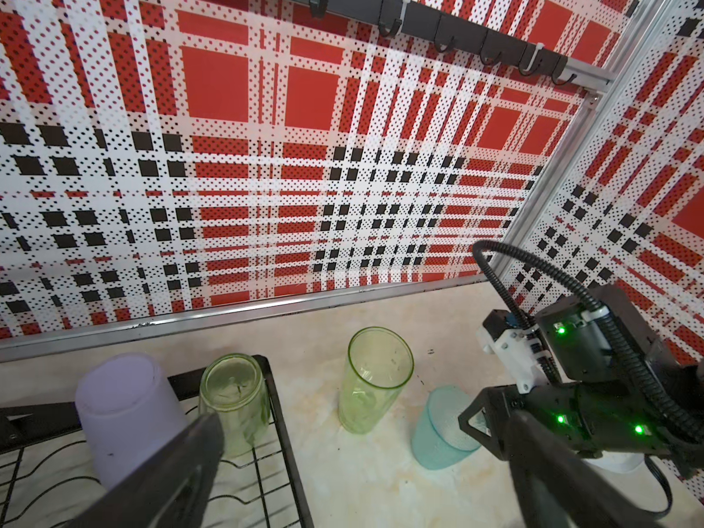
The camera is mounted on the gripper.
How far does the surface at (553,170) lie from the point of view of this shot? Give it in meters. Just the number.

0.654

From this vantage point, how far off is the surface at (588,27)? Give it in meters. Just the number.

0.478

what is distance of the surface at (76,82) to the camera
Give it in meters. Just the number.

0.310

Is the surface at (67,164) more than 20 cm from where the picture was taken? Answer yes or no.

Yes.

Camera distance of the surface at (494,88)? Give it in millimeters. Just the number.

491

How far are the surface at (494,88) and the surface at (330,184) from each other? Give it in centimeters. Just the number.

31.5

